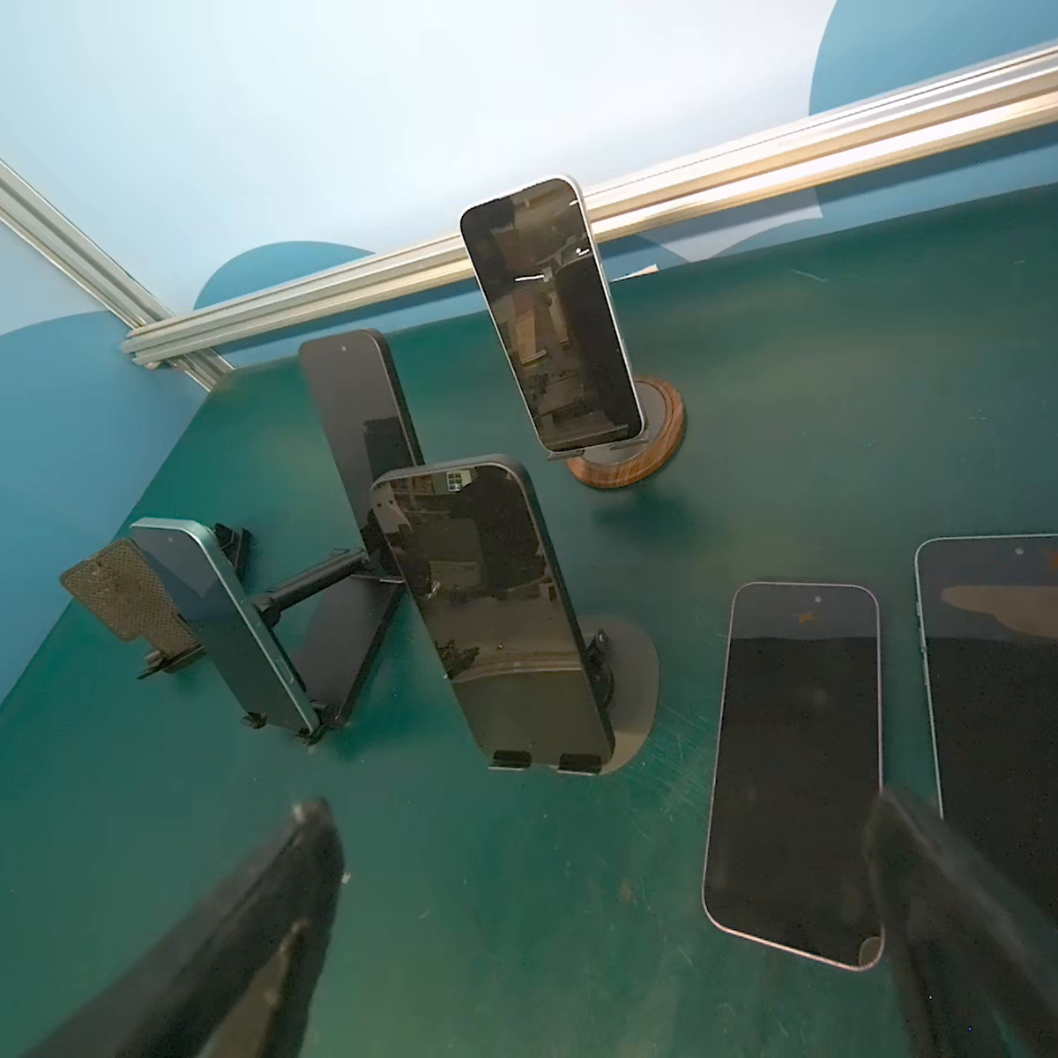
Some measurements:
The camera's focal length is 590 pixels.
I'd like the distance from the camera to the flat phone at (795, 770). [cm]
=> Around 26.7 cm
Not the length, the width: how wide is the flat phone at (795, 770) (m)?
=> Around 0.072 m
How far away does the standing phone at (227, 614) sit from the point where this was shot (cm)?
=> Around 33.6 cm
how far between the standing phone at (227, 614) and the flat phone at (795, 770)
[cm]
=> Around 31.1 cm
